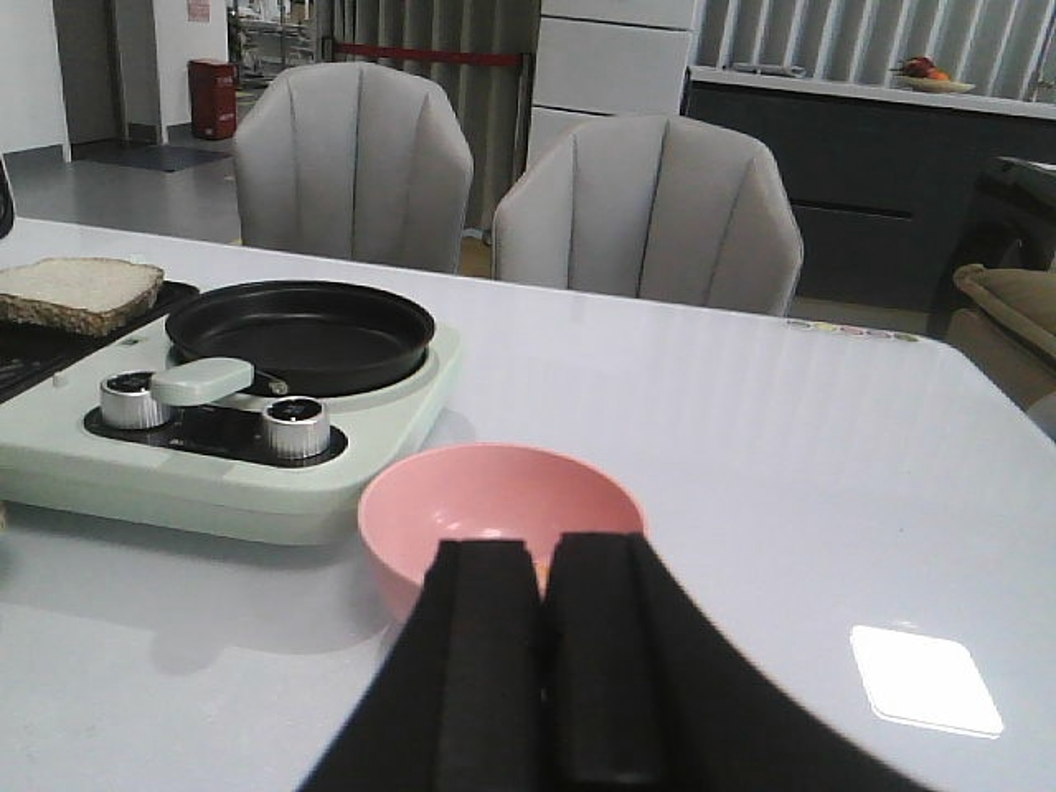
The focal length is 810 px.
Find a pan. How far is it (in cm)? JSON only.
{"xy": [314, 337], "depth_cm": 55.6}
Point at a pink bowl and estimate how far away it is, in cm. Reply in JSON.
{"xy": [479, 490], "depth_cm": 42.2}
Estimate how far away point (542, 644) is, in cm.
9.3
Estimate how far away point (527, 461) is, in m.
0.428
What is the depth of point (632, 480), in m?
0.531
